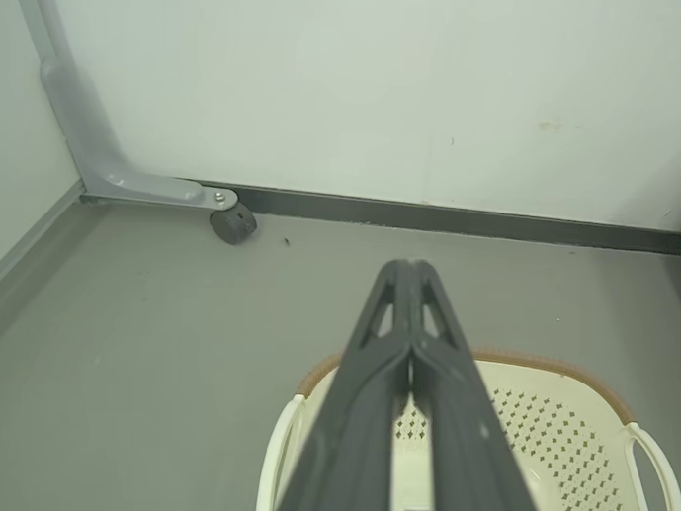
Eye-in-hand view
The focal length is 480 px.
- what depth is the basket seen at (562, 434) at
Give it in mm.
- 467 mm
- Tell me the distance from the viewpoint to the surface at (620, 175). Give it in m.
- 0.678 m
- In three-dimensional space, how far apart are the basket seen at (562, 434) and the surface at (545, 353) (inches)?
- 6.9 in
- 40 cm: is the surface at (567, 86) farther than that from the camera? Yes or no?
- yes
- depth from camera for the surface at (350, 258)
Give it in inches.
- 29.3 in
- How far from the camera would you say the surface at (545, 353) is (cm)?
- 62.7 cm
